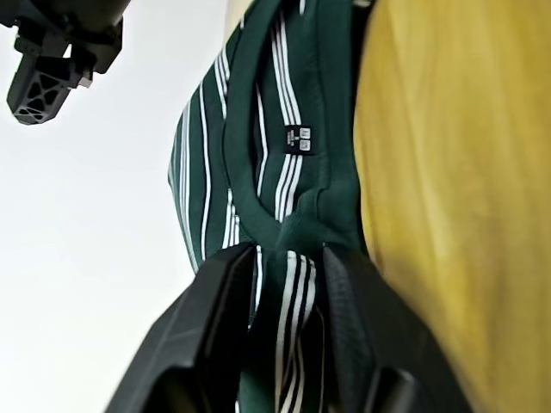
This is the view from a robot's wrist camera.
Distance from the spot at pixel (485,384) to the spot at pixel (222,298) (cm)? Approximately 7.4 centimeters
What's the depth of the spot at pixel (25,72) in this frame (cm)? Approximately 16.1 centimeters
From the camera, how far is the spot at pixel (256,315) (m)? Approximately 0.085 meters
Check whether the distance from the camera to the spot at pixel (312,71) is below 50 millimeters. No
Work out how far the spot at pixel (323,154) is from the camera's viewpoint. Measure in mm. Approximately 116 millimeters
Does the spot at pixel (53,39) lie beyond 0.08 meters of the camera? Yes
